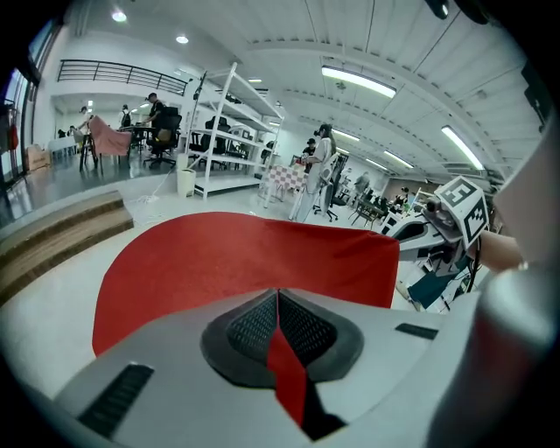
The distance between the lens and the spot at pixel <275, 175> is 76.9 inches.
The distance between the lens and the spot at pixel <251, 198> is 96.8 inches.
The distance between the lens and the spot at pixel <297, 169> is 77.5 inches.
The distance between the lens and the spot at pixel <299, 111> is 147.3 inches.
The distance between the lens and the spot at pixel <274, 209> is 91.2 inches.
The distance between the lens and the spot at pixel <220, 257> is 9.4 inches.
